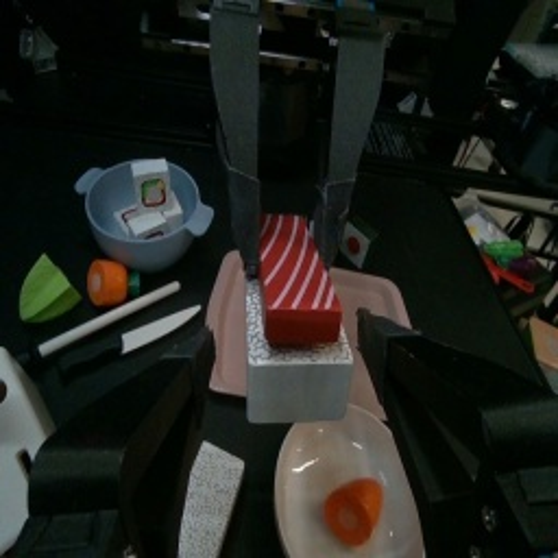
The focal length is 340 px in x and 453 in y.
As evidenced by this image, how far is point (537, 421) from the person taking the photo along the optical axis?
7.3cm

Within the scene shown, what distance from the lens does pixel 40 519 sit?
6.8 centimetres

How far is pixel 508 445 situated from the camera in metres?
0.07

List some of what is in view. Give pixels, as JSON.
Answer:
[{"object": "knife", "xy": [155, 334]}, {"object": "blue bowl", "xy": [131, 251]}, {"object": "small pale dish", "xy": [343, 484]}, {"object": "white rice block", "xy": [299, 375]}, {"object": "pink tray", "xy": [375, 306]}]

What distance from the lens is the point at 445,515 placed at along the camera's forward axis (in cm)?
9.9

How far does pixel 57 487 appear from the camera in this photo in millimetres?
68

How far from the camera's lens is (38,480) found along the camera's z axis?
0.07 metres
